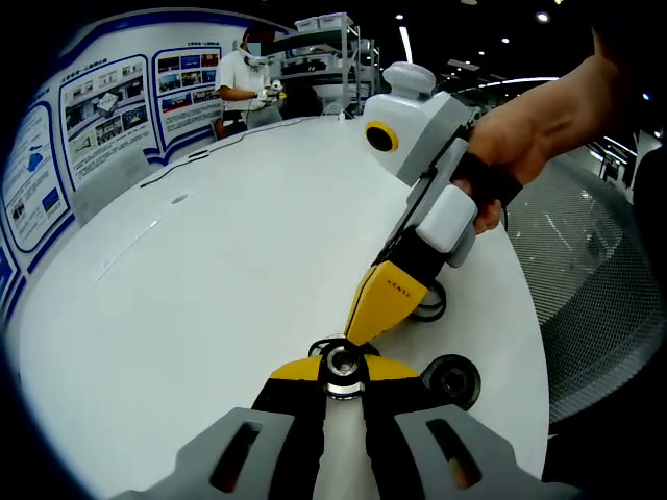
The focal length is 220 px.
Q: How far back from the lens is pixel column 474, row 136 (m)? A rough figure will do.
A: 0.11
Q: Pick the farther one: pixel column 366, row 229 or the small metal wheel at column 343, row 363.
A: pixel column 366, row 229
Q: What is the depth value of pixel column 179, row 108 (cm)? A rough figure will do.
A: 140
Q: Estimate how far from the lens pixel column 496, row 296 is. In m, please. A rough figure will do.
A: 0.17
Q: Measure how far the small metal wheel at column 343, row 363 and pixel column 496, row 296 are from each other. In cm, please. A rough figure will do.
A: 16
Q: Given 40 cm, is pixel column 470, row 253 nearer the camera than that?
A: yes
